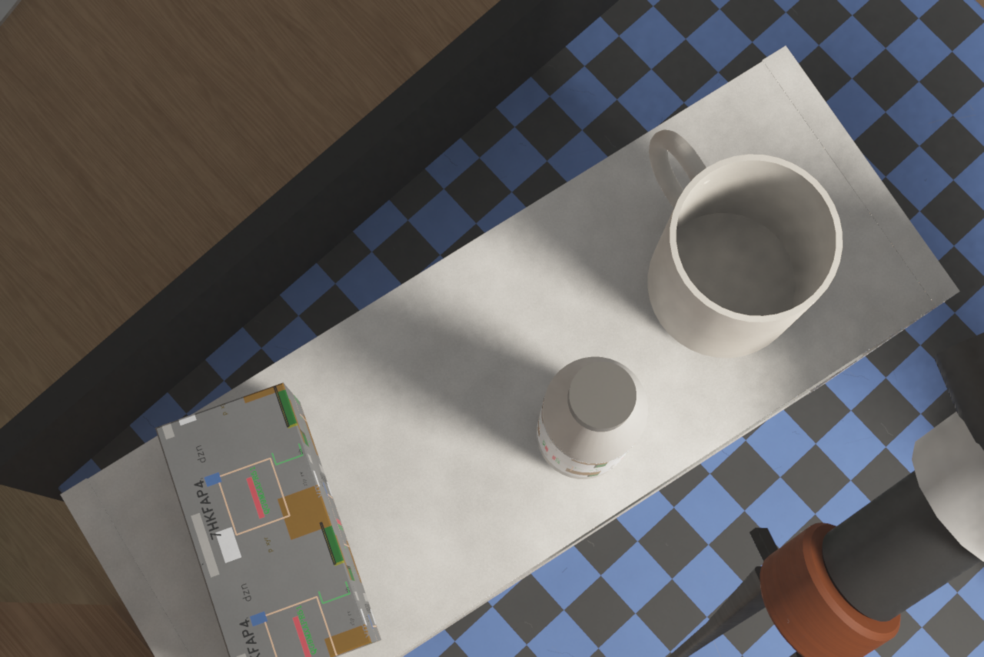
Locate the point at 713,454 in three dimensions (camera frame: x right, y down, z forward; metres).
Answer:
(0.166, 0.094, 1.134)

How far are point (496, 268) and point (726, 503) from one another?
1.294ft

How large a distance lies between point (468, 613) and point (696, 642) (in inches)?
11.21

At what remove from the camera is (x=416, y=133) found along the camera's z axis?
1.096 meters

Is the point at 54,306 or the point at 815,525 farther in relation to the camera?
the point at 54,306

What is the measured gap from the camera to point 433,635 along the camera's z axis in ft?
3.637

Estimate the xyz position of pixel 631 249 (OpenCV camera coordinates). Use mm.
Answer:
(77, -43, 832)

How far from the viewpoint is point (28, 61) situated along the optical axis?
1915mm

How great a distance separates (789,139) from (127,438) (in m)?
0.569

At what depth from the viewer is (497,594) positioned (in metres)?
1.114

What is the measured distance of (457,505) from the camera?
806 millimetres

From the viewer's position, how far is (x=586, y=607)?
3.702 ft

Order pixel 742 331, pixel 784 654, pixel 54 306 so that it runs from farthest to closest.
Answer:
pixel 54 306 → pixel 784 654 → pixel 742 331

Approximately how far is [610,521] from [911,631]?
0.781 feet

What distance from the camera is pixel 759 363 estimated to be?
82.0 centimetres

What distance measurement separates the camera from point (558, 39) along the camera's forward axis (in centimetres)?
117.8

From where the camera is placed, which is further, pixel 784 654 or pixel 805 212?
pixel 784 654
